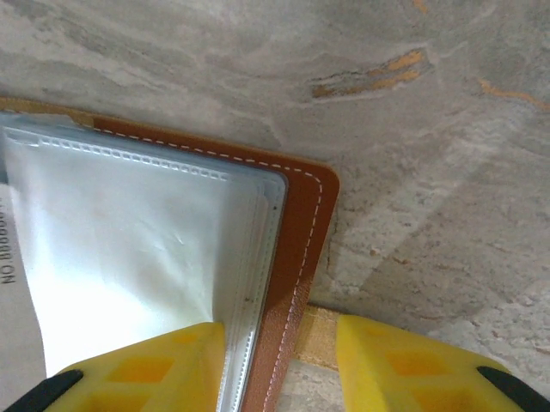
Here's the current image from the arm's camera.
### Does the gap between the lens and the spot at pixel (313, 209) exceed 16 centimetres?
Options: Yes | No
No

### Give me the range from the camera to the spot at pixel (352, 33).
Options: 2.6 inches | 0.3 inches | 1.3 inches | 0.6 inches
2.6 inches

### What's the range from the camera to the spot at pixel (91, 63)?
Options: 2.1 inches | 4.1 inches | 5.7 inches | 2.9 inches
2.9 inches

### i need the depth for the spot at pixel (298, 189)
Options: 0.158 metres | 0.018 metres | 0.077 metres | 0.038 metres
0.077 metres

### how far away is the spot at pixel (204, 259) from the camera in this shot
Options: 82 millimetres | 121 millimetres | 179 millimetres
82 millimetres

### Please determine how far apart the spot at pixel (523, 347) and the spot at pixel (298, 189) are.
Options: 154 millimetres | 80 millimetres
80 millimetres

